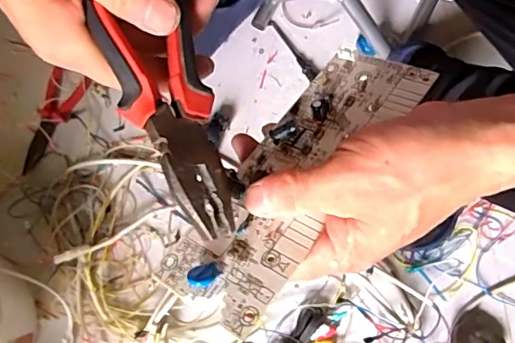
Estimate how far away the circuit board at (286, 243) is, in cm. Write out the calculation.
Edges: (416, 67), (226, 330)
True span ≈ 18.4 cm
Span in pixels = sqrt((416 - 226)^2 + (330 - 67)^2) = 324 px
Focal length ≈ 520 px
Depth = focal length * true span / span in pixels = 520 * 18.4 / 324 = 29.5 cm
